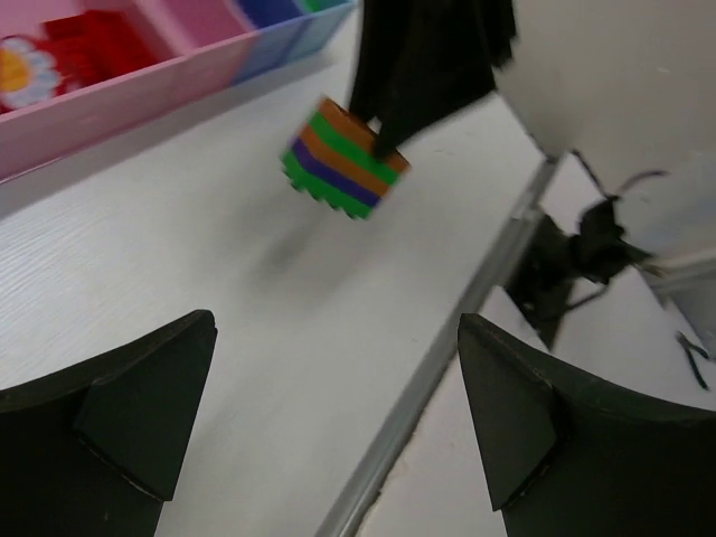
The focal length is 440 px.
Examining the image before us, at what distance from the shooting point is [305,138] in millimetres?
260

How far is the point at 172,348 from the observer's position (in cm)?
11.8

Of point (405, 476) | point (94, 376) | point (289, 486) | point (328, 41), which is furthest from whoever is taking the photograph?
point (328, 41)

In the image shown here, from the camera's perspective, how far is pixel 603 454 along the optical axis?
0.064 meters

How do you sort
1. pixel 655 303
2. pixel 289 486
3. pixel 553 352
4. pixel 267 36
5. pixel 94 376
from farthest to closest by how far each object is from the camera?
pixel 655 303 > pixel 553 352 > pixel 267 36 > pixel 289 486 > pixel 94 376

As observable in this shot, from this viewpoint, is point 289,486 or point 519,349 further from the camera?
point 289,486

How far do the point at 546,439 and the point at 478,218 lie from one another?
0.542m

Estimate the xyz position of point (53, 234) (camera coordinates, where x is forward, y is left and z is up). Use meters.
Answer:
(0.309, 0.211, 0.027)

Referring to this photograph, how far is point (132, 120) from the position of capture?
352 millimetres

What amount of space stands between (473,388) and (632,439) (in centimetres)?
7.4

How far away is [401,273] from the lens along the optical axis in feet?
1.593

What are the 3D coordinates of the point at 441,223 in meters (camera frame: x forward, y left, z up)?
(0.550, -0.115, 0.062)

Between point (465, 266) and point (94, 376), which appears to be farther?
point (465, 266)

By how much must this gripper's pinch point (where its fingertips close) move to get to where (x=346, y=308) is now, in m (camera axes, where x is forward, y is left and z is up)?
(0.282, -0.002, -0.018)

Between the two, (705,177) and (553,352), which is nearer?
(705,177)

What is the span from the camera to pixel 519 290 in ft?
1.922

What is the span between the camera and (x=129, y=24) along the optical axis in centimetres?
34.0

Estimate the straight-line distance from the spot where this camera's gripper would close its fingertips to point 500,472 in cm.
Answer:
6.8

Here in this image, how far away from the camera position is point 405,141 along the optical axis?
10.35 inches

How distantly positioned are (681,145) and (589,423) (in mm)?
851

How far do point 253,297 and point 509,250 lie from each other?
1.260ft

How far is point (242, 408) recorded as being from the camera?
348 mm

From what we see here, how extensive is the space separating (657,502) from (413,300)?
42.9 cm

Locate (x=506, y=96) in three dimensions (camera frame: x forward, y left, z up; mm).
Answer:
(817, -293, 329)

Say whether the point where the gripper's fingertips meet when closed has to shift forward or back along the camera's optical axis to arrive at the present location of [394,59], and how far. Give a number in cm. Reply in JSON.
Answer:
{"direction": "forward", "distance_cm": 12.2}

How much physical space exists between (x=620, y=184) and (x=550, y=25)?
1.011 ft

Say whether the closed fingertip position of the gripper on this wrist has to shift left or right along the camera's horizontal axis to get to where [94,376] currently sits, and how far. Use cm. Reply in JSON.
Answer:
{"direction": "left", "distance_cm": 4.7}
